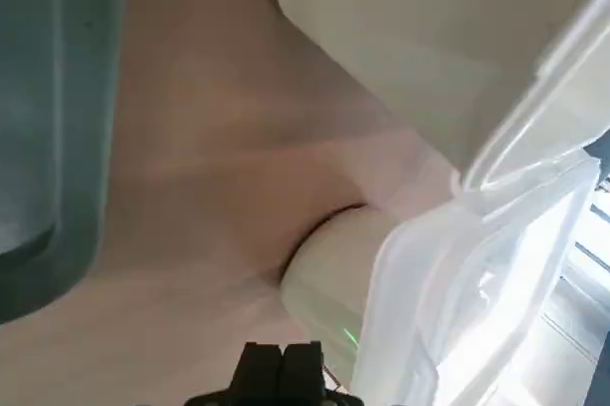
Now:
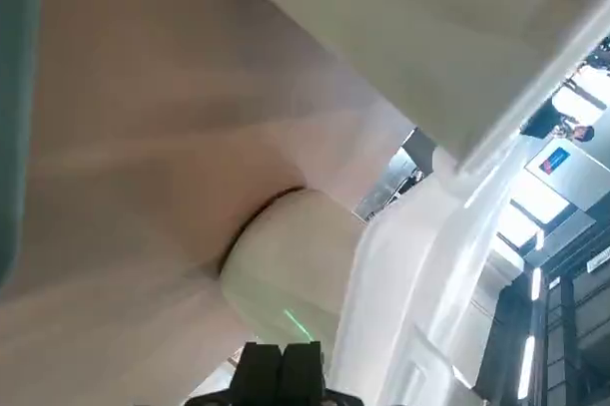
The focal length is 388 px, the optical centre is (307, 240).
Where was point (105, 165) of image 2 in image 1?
[176, 177]
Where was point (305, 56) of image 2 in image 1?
[358, 81]
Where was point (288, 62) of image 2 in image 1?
[341, 87]
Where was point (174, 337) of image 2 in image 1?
[238, 340]
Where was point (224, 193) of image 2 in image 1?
[283, 206]
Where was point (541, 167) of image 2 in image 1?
out of view
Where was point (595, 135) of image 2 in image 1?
out of view
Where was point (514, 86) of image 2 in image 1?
[506, 104]
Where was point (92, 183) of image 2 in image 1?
[165, 191]
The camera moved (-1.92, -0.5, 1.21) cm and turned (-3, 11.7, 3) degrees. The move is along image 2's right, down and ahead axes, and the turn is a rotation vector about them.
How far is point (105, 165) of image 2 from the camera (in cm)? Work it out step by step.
Same point in image 1: (176, 177)
Lens distortion: small
Corrected for the turn = (176, 177) rotated by (3, -11.7, -3) degrees = (74, 158)
Disparity in x = 74 - 105 = -31 px
Pixels from centre = 74 - 307 = -233 px
Depth = (focal length * move right - pixels from centre * move ahead) / disparity = (388 * (-1.92) - (-233) * 1.21) / (-31) = (-744.96 - (-281.93)) / (-31) = -463.03 / (-31) = 14.9 cm
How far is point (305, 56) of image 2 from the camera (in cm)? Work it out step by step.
Same point in image 1: (358, 81)
Lens distortion: small
Corrected for the turn = (358, 81) rotated by (3, -11.7, -3) degrees = (270, 57)
Disparity in x = 270 - 305 = -35 px
Pixels from centre = 270 - 307 = -37 px
Depth = (focal length * move right - pixels from centre * move ahead) / disparity = (388 * (-1.92) - (-37) * 1.21) / (-35) = (-744.96 - (-44.77)) / (-35) = -700.19 / (-35) = 20.0 cm
